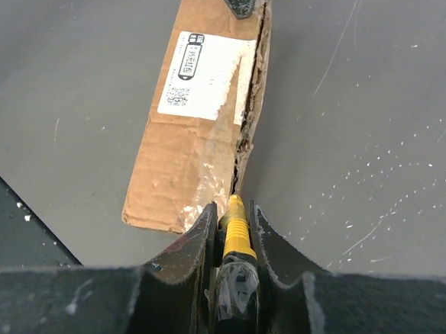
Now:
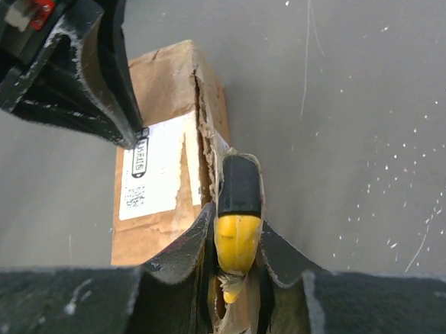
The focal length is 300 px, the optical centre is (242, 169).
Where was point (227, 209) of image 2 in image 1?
moved
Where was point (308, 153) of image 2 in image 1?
[309, 127]
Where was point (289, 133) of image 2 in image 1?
[300, 103]
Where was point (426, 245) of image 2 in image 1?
[373, 234]
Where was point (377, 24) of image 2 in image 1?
[410, 39]
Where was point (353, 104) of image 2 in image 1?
[362, 100]
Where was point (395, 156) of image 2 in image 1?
[378, 158]
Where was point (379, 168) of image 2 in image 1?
[362, 162]
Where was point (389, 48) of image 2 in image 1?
[410, 64]
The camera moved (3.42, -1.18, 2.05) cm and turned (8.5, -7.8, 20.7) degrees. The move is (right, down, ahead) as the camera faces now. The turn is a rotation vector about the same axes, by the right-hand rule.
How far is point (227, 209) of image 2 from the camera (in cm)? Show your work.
In image 1: it moved, so can't triangulate
Depth by eye ≈ 9.7 cm
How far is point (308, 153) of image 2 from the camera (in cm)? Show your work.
In image 1: (309, 127)
Lens distortion: small
Without the rotation = (309, 127) rotated by (-8.5, 7.8, -20.7) degrees = (339, 141)
Shift in x = 339 − 308 = 31 px
Pixels from centre = 339 − 242 = 97 px
Depth = (focal length × move right − pixels from centre × move ahead) ÷ shift = (300 × 3.42 − 97 × 2.05) ÷ 31 = (1026 − 198.85) ÷ 31 = 827.15 ÷ 31 = 26.7 cm
